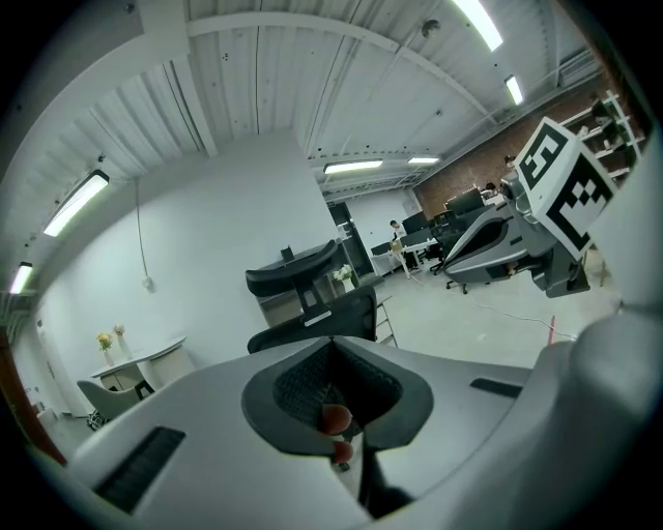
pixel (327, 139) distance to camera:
206 cm
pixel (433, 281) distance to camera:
268 cm
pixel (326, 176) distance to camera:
294 cm
